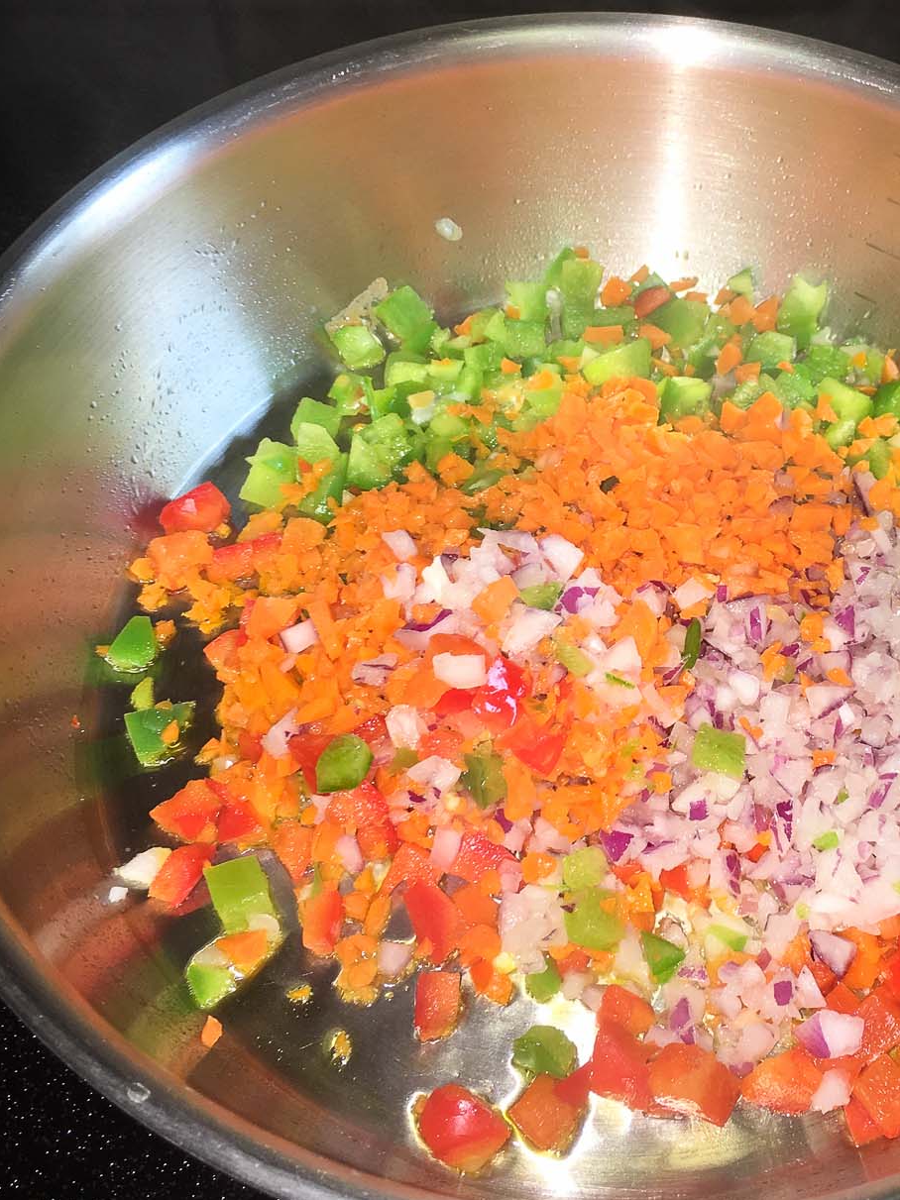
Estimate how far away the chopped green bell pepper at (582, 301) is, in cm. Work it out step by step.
Opposite edges: (583, 257), (568, 338)
True size ≈ 2.0 cm
Size in the image = sqrt((583 - 568)^2 + (338 - 257)^2) = 82 px
Focal length ≈ 1410 px
Distance from the camera = focal length * true size / size in the image = 1410 * 2.0 / 82 = 34.4 cm
